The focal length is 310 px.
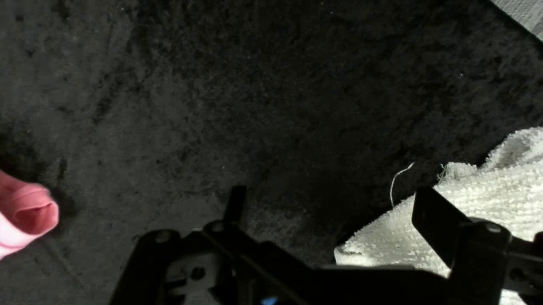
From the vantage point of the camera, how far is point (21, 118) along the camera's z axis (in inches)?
8.56

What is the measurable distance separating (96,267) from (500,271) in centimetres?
25.7

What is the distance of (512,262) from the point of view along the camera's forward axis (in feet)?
0.362

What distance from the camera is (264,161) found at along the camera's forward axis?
0.743 ft

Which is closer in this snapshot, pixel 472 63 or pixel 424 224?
pixel 424 224

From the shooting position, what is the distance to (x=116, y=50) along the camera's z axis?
210 mm

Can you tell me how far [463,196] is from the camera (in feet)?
0.630

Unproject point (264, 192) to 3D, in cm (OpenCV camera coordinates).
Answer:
(-0.6, 2.9, 23.1)

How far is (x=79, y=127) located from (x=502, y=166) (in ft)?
0.944

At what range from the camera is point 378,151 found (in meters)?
0.228

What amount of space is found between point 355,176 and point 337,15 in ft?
0.371

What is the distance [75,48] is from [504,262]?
0.253m

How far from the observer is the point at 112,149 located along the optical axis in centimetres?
22.2

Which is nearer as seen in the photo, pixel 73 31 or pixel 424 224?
pixel 424 224

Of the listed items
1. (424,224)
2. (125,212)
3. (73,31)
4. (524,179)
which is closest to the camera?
(424,224)

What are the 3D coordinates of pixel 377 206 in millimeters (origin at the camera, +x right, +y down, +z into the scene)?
(79, 40, 236)

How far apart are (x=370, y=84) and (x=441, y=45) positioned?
0.177 feet

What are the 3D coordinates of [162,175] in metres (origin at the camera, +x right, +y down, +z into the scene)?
(-0.080, 0.015, 0.226)

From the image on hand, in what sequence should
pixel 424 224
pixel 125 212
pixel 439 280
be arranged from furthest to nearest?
pixel 125 212 > pixel 424 224 > pixel 439 280

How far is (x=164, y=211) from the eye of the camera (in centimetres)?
23.2

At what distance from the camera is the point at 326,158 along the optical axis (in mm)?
227

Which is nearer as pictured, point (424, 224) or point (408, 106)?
point (424, 224)

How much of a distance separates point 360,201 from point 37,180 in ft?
0.776
